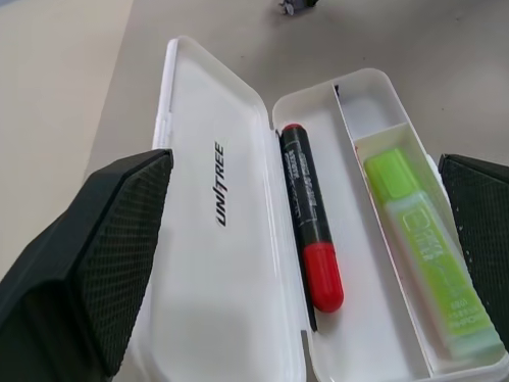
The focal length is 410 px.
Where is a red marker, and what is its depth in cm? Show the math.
Pixel: (310, 219)
Endpoints: (295, 228), (328, 223)
Span in pixels = sqrt((328 - 295)^2 + (228 - 223)^2) = 33 px
True span: about 1.8 cm
Distance from the camera = focal length * true span / span in pixels = 410 * 1.8 / 33 = 22.4 cm
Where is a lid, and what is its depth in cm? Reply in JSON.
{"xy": [208, 229], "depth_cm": 16.4}
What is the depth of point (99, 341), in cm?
6.3
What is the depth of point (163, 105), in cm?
17.5
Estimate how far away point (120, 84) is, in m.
0.443
